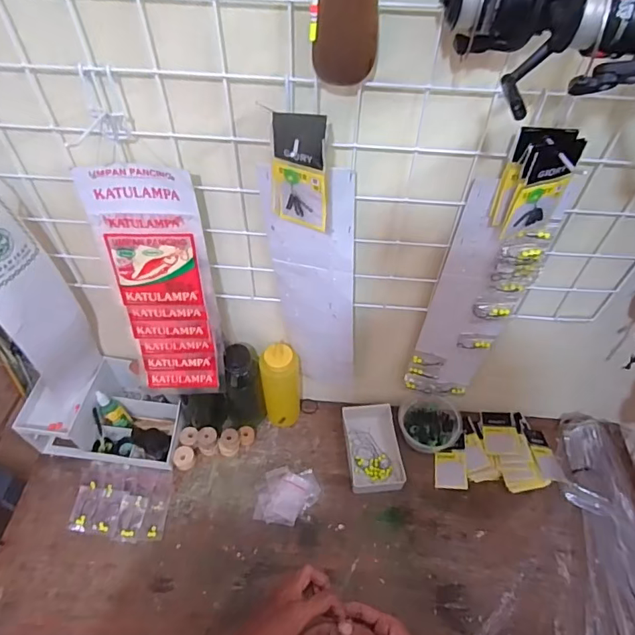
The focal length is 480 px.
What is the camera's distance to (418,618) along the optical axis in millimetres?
660

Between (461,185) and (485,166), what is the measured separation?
0.030 meters

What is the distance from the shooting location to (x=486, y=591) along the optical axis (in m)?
0.677

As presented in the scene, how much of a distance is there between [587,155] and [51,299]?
626 millimetres

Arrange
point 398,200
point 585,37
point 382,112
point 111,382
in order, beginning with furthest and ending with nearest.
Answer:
point 111,382 → point 398,200 → point 382,112 → point 585,37

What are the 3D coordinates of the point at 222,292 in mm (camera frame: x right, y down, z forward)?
(-128, -34, 640)

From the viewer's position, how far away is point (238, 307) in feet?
2.421

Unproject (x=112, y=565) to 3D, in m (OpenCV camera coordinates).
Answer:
(-0.296, 0.357, 0.685)

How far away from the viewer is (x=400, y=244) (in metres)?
0.547

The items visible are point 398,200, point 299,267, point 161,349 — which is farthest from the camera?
point 161,349

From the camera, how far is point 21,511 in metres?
0.728

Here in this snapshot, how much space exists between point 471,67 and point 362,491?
0.604m

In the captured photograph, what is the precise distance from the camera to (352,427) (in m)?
0.819

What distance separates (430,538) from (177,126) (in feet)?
2.159

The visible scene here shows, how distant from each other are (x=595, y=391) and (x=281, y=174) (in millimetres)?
650

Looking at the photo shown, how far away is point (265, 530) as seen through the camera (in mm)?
726

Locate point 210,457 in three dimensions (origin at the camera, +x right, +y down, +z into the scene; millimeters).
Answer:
(-178, 232, 791)

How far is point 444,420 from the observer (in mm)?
798

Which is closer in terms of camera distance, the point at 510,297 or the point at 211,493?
the point at 510,297

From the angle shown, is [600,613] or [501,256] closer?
[501,256]

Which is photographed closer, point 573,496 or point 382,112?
point 382,112

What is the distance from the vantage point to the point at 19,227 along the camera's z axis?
53.0cm

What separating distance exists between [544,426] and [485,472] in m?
0.167
